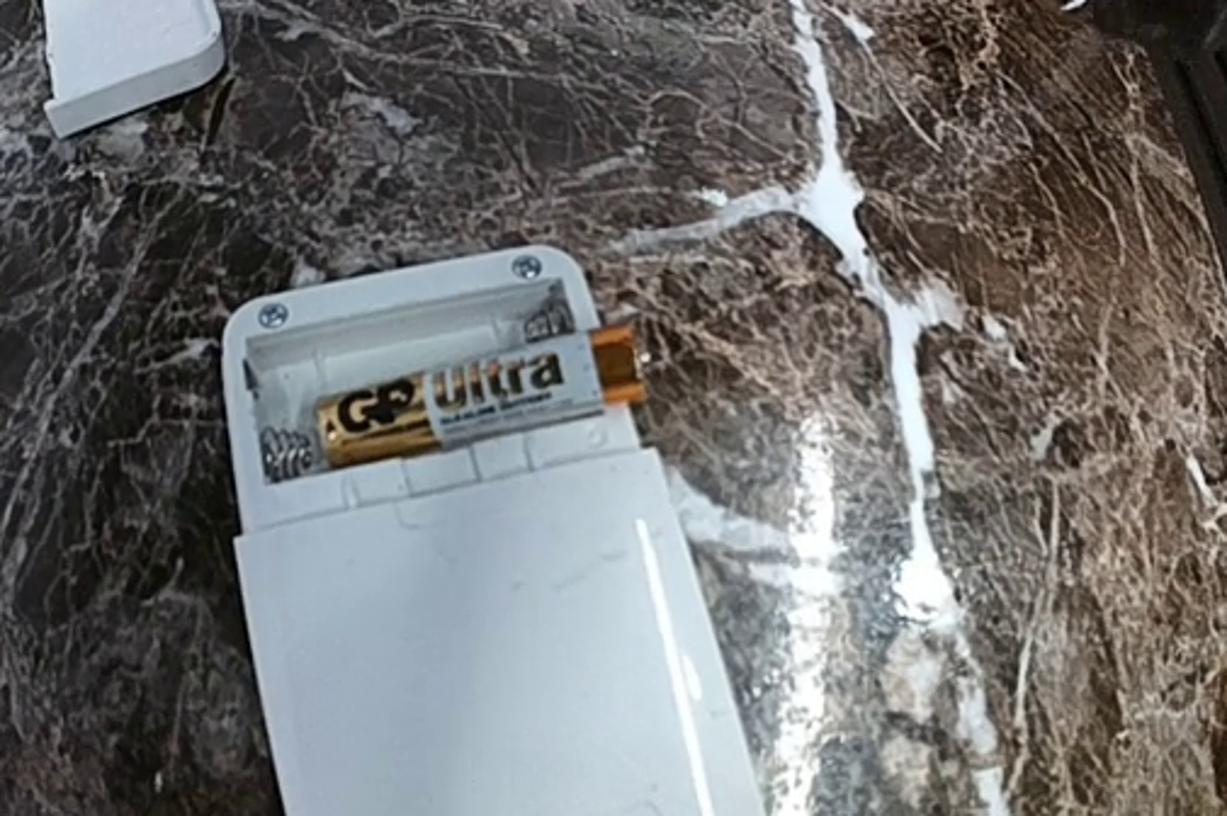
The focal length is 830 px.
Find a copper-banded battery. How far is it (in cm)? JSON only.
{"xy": [567, 377], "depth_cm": 10.7}
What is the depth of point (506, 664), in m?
0.093
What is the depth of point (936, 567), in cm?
11.9
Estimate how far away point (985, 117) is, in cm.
15.7
